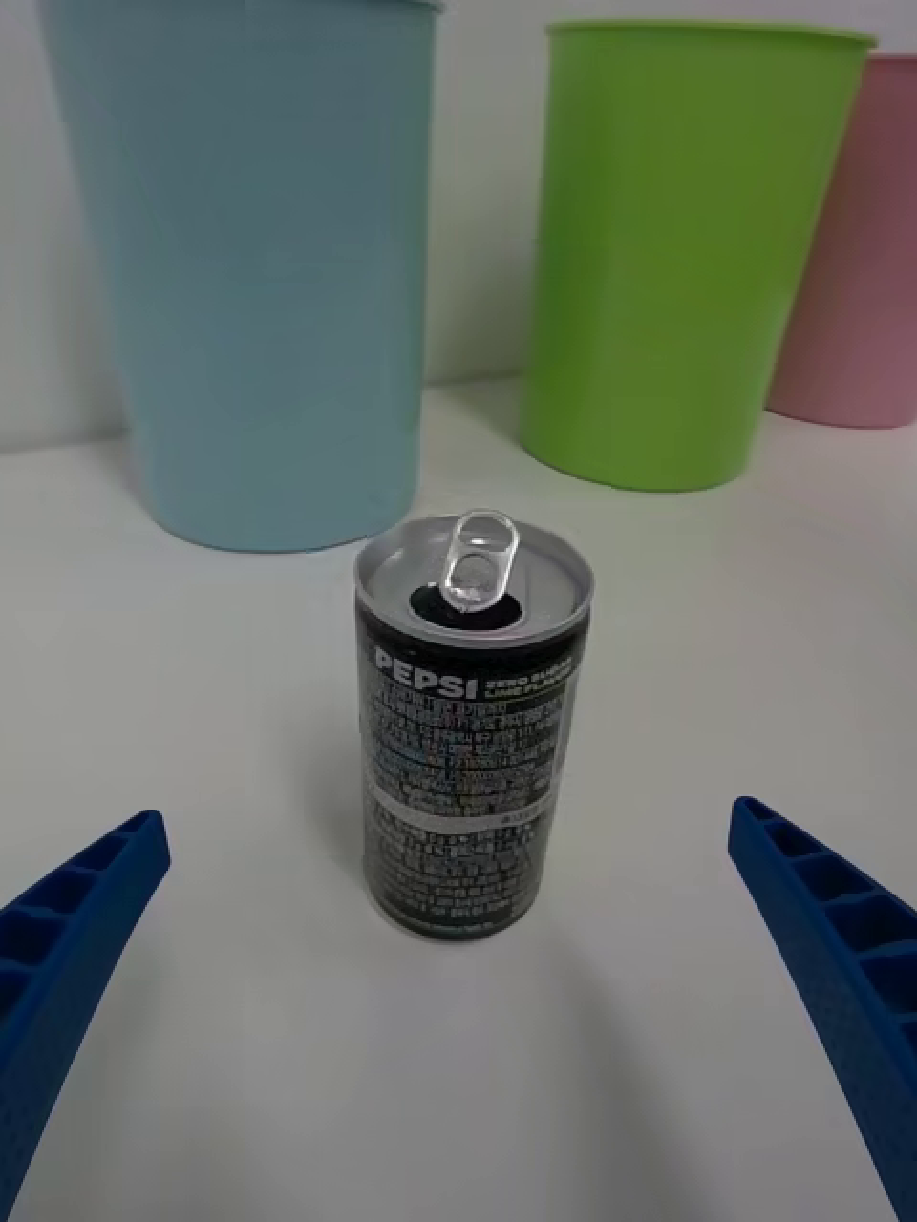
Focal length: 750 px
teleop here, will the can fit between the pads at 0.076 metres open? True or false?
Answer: True
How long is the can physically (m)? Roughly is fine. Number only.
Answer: 0.11
